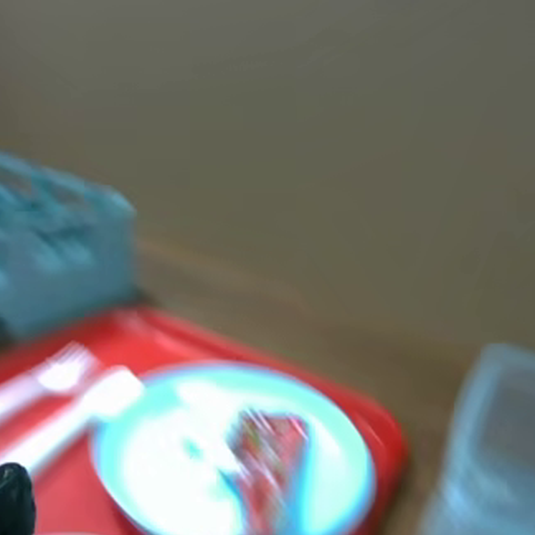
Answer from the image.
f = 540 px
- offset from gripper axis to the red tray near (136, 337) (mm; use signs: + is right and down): (-149, 175)
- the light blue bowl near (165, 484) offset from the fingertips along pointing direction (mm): 186
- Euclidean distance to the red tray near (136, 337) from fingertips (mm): 437
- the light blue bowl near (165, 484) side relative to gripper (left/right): left
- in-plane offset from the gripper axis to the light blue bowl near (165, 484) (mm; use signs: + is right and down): (-80, 179)
